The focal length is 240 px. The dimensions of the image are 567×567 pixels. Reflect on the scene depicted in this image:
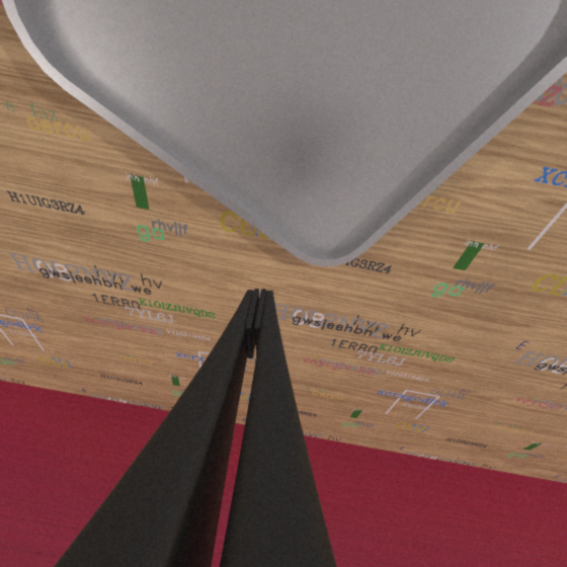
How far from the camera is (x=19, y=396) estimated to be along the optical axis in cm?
41.6

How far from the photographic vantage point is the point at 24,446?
364 millimetres

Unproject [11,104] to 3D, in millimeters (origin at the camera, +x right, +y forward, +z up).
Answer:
(-201, 175, 132)

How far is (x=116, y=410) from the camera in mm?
423

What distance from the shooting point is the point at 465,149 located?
0.501 ft

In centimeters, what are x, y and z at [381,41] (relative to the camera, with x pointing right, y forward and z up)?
(5.6, 13.6, 13.9)

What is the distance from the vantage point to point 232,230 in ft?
0.71

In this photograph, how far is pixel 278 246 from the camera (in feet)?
0.72

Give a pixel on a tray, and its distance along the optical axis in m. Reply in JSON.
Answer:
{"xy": [304, 96], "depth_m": 0.154}

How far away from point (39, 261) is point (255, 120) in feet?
0.92

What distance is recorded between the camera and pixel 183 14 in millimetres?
137

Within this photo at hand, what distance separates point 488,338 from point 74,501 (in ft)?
1.87

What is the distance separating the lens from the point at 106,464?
1.189 feet

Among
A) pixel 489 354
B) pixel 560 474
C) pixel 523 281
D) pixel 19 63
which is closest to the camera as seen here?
pixel 19 63

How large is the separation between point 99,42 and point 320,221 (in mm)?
184

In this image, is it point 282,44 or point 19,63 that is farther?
point 19,63

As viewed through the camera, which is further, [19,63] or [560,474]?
[560,474]

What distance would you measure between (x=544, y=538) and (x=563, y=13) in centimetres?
65.8
